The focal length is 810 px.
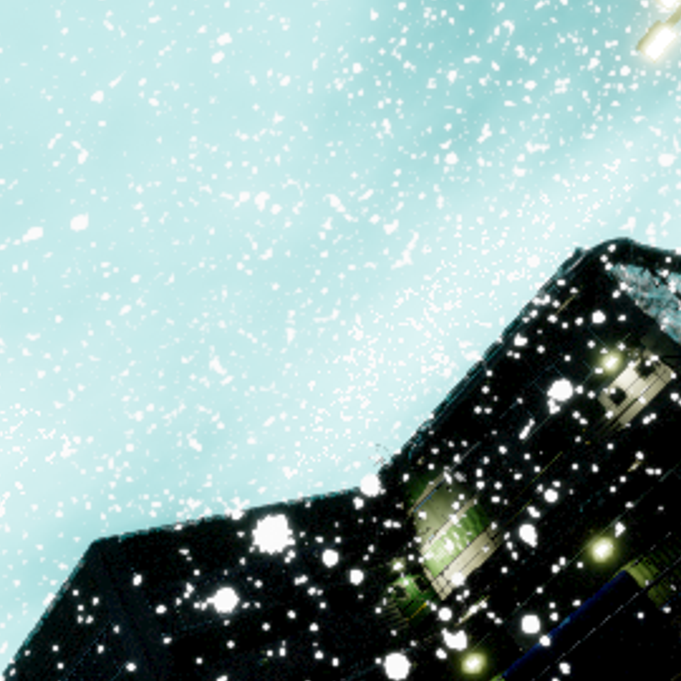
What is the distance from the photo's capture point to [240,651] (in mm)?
30344

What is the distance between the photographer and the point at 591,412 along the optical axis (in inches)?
1362

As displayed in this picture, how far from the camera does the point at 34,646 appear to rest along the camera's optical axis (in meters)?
32.8

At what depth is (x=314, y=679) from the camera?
3138cm

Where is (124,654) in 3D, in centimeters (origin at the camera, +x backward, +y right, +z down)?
(-2906, -766, 1092)

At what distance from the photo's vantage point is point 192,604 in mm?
30778

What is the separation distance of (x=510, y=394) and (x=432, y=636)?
35.5 ft

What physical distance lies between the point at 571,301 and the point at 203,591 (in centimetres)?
1876

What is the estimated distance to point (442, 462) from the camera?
3939 cm

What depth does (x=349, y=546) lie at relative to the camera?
38262 mm

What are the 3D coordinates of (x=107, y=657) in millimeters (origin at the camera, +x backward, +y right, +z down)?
(-29762, -8485, 11282)

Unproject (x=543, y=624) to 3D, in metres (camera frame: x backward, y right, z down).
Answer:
(-27.38, 6.53, 9.13)

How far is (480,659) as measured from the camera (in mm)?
28735

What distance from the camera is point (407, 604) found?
3738 cm

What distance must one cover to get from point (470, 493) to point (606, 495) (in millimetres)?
8123

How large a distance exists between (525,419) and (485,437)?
2.25m

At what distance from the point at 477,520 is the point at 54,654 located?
18.9m
